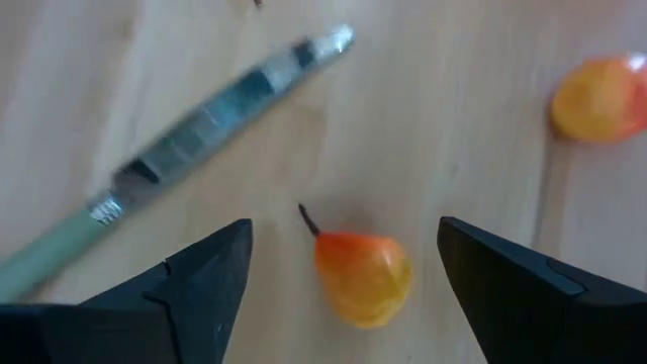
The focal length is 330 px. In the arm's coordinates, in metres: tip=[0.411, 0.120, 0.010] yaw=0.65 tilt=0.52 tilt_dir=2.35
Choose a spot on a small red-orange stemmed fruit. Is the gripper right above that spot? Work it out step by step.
Small red-orange stemmed fruit: pixel (362, 262)
Going straight down, the gripper lands at: (353, 236)
Offset right in the picture ≈ 0.003 m
Offset up in the picture ≈ -0.008 m
Picture right, in the arm's axes = (cos(yaw), sin(yaw)) = (cos(0.65), sin(0.65)) = (0.796, 0.605)
Picture up, in the arm's axes = (-sin(yaw), cos(yaw)) = (-0.605, 0.796)
Move = offset right × picture right + offset up × picture up = 0.003 × (0.796, 0.605) + (-0.008) × (-0.605, 0.796) = (0.007, -0.005) m
Target = tip + move = (0.411, 0.120) + (0.007, -0.005) = (0.418, 0.115) m
Length of the move = √(0.007² + (-0.005)²) = 0.009 m
Lined up (within 0.02 m)? 0.009 < 0.02, so yes
